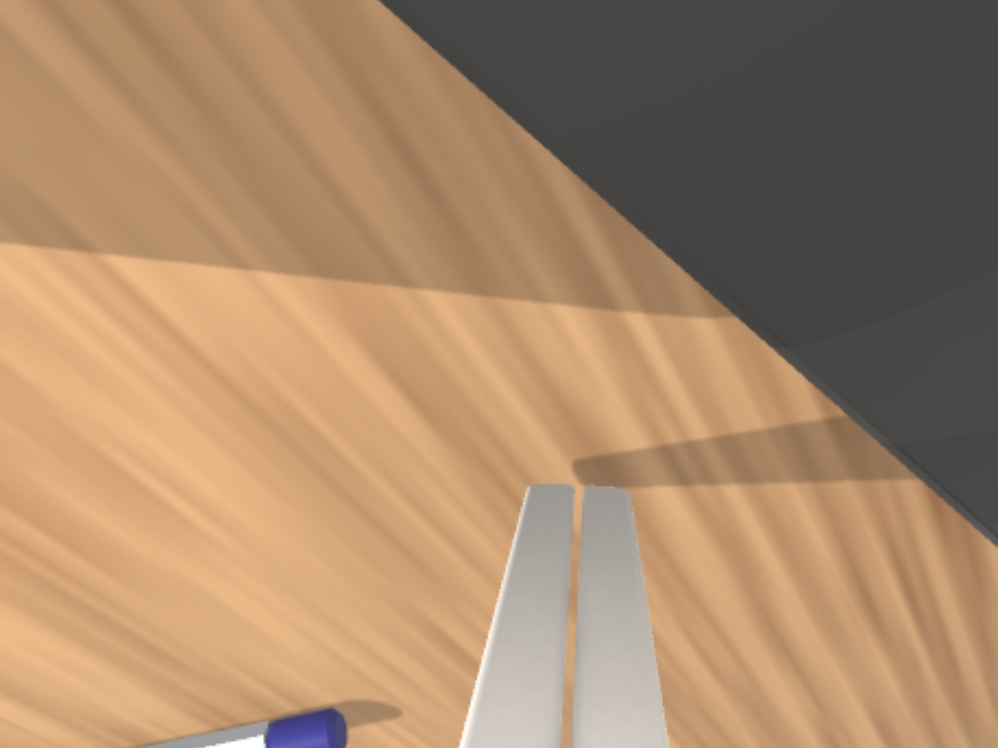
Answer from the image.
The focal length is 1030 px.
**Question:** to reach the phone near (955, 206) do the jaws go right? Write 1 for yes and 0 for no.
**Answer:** 1

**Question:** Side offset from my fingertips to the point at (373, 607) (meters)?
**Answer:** 0.027 m to the left, more or less.

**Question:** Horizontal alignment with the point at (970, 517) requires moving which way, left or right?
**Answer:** I'd say right.

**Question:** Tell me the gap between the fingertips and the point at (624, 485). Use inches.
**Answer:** About 0.3 in from the point at (624, 485).

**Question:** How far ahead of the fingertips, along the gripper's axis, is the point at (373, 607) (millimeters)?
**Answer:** 7 mm in the pointing direction.

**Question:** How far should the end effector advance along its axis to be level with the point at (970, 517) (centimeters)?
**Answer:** That'd be 0.6 cm.

